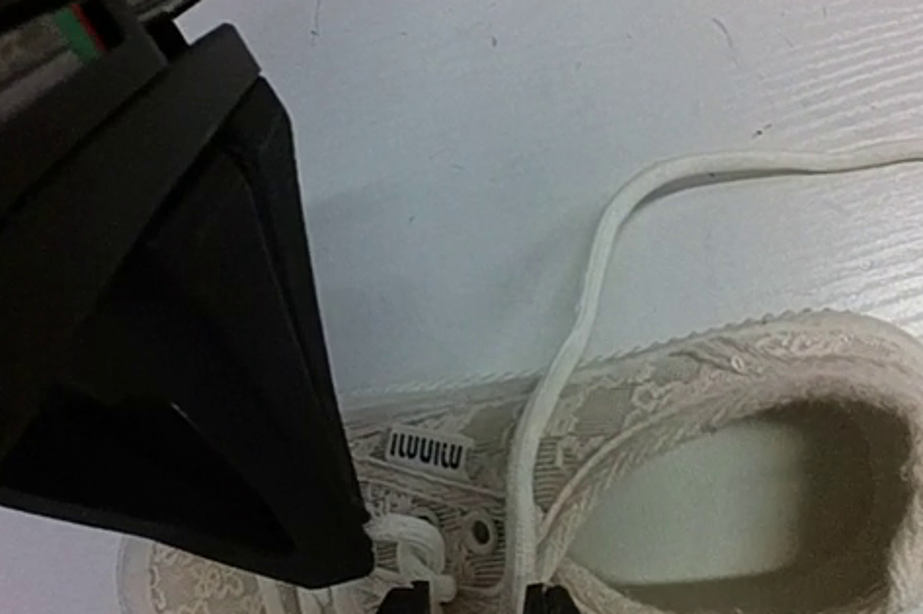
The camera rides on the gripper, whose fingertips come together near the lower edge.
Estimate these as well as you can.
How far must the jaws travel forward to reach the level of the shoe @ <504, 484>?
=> 2.9 centimeters.
